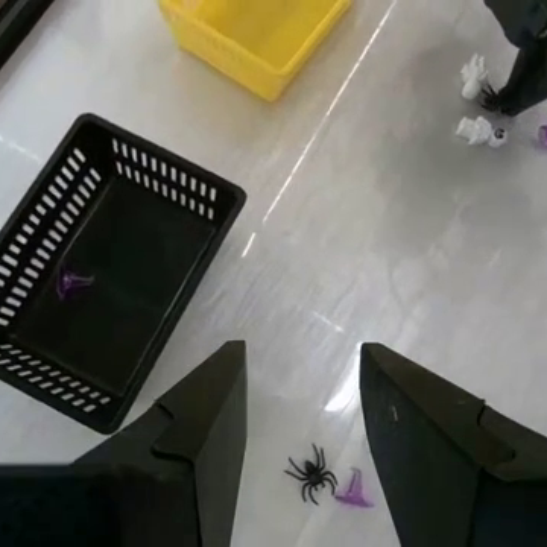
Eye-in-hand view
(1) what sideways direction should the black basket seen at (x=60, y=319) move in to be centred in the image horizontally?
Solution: right
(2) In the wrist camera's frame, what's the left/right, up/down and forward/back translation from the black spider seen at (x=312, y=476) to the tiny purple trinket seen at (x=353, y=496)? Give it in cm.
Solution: right 2.5, down 1.2, back 0.2
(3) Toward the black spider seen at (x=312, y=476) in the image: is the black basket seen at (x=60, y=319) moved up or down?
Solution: down
